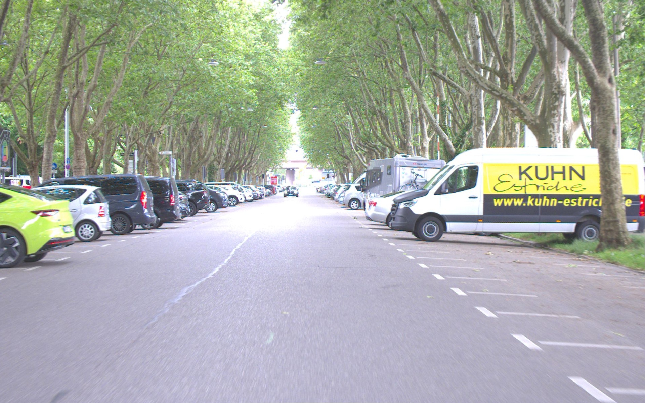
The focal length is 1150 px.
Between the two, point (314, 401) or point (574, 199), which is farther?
point (574, 199)

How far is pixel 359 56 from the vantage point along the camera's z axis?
262 ft

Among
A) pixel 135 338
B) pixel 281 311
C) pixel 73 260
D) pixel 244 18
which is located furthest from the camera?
pixel 244 18

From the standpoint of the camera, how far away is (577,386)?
8.78m

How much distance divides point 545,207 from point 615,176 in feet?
13.0

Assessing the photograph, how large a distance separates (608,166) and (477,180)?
12.2 feet

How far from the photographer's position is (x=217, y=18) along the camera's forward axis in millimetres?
67063

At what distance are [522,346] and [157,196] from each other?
26.5 meters

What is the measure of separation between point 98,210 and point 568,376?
76.9ft

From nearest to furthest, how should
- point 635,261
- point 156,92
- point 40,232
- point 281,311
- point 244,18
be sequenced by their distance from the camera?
point 281,311
point 40,232
point 635,261
point 156,92
point 244,18

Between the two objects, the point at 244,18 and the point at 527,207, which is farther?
the point at 244,18

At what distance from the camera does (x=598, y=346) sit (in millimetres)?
11108

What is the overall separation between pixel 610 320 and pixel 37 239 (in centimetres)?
1160

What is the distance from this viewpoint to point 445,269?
20042 millimetres

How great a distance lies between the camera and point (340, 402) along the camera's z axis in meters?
8.06

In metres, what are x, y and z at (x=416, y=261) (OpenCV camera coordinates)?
(1.84, 1.21, 21.96)

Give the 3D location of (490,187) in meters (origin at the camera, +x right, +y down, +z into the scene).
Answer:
(4.60, -0.26, 31.00)

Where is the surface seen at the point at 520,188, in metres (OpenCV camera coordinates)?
(5.39, -0.24, 31.01)

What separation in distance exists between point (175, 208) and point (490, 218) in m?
14.2

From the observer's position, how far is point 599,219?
31.3m

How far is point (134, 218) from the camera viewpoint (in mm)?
36167

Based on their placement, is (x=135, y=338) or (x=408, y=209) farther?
(x=408, y=209)

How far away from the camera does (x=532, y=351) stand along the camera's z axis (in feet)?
34.4
